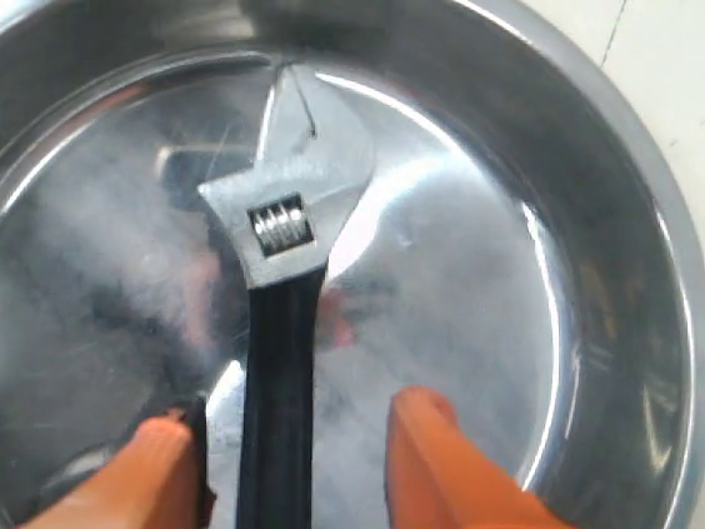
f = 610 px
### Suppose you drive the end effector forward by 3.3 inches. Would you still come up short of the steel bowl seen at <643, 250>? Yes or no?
no

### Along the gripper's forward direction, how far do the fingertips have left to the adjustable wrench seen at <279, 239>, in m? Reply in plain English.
Moving straight along its axis, the tool tip reaches the level of the adjustable wrench seen at <279, 239> after 0.07 metres.

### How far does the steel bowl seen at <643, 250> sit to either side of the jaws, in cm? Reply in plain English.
Laterally, the steel bowl seen at <643, 250> lies away from the gripper tips by 9 centimetres right.

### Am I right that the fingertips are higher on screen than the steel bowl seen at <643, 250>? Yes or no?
No.

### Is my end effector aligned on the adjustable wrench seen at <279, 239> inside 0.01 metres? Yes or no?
no

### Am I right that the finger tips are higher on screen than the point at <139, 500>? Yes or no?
Yes.

